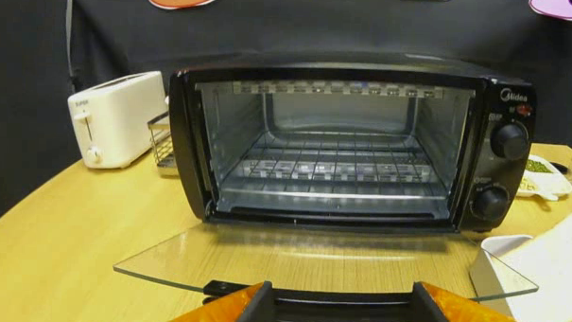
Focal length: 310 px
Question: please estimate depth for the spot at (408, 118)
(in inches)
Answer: 16.9 inches

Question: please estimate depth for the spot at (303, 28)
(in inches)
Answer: 23.1 inches

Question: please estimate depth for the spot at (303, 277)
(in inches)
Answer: 9.7 inches

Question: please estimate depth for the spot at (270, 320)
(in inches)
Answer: 5.2 inches

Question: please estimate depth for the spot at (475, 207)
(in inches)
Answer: 9.1 inches

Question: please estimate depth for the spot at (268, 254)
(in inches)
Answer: 11.0 inches

